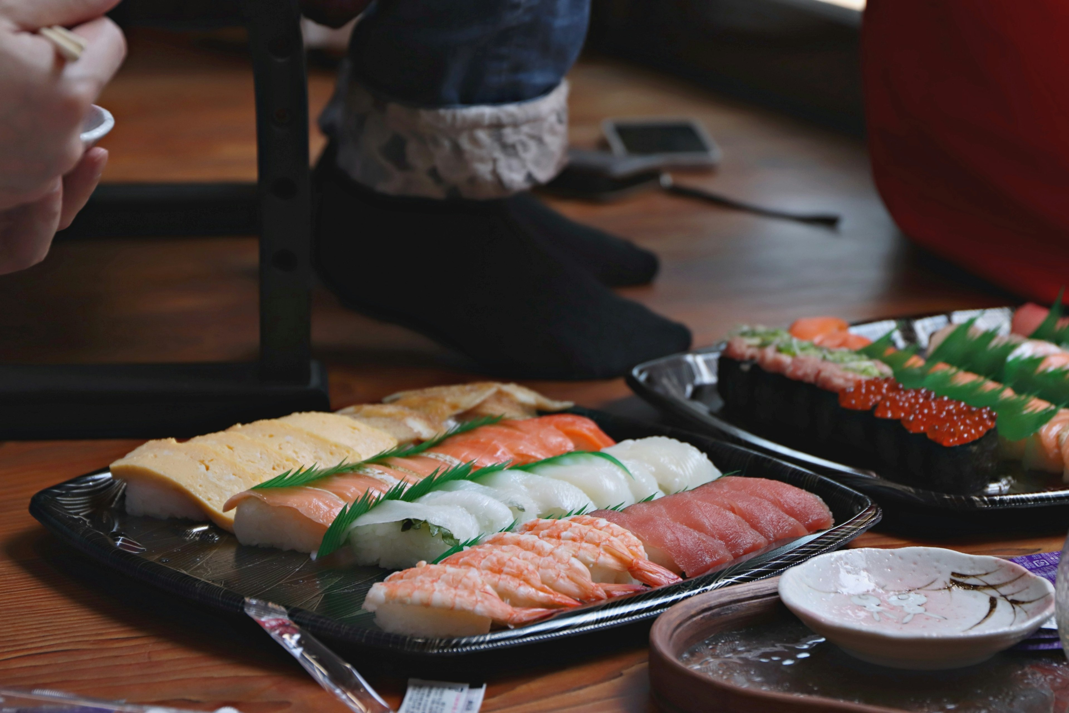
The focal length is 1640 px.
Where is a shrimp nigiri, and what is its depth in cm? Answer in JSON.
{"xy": [443, 603], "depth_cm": 59.8}
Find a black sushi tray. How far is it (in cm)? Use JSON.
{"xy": [344, 589], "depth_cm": 65.0}
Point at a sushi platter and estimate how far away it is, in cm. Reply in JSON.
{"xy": [434, 519], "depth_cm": 65.2}
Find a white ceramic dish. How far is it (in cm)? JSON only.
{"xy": [916, 605], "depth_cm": 62.4}
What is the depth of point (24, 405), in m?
0.82
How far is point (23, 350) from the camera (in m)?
0.96
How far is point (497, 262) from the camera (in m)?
0.94
